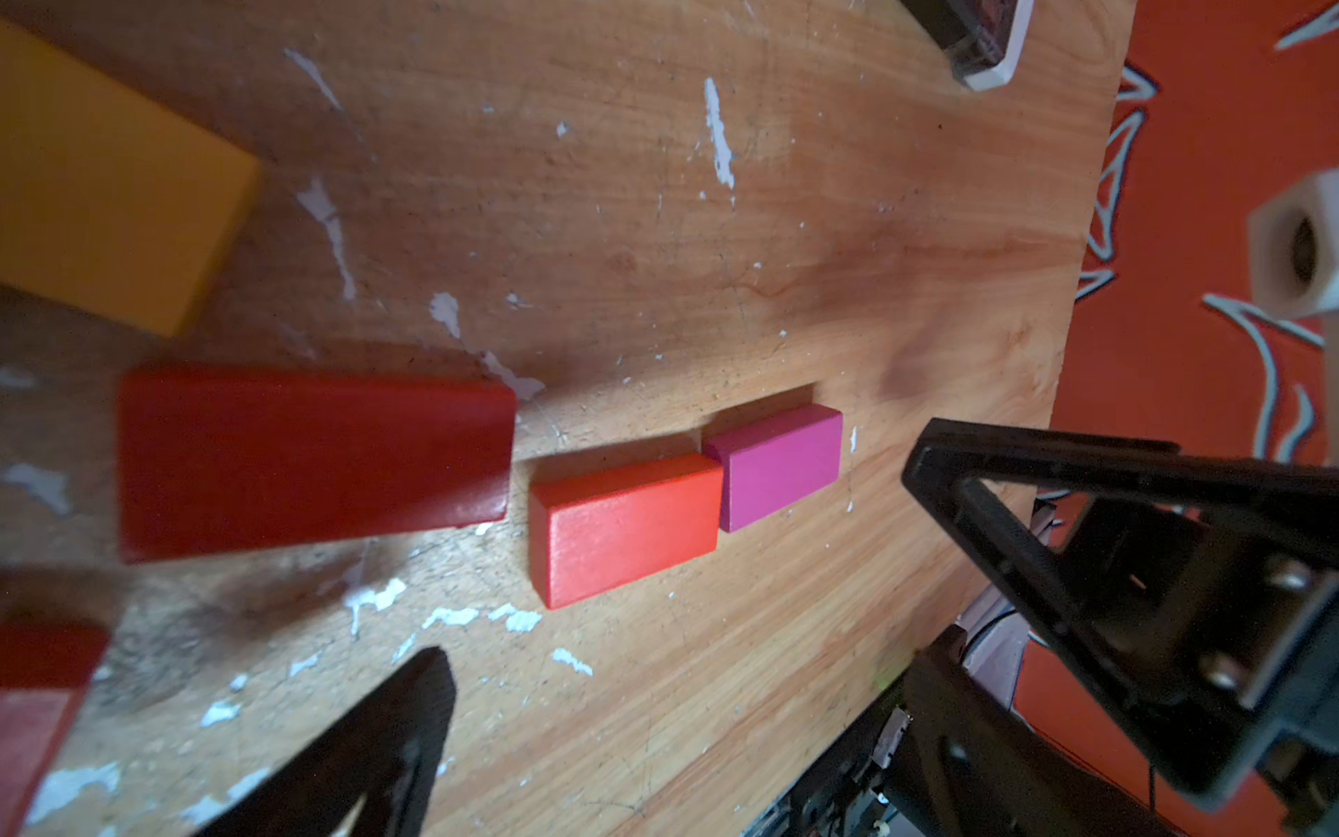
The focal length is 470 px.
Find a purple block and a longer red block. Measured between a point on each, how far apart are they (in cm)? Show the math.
Purple block: at (778, 457), depth ≈ 16.4 cm
Longer red block: at (262, 457), depth ≈ 8.0 cm
Offset in the image plane ≈ 10.7 cm
Depth offset = 16.4 − 8.0 = 8.4 cm
Total distance = √(offset in the image plane² + depth offset²) = √(10.7² + 8.4²) = 13.6 cm
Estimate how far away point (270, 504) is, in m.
0.082
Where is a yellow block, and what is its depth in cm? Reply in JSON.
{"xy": [127, 193], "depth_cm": 6.5}
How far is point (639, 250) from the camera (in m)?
0.131
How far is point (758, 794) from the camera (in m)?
0.238
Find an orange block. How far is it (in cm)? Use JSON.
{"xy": [621, 524], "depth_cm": 13.0}
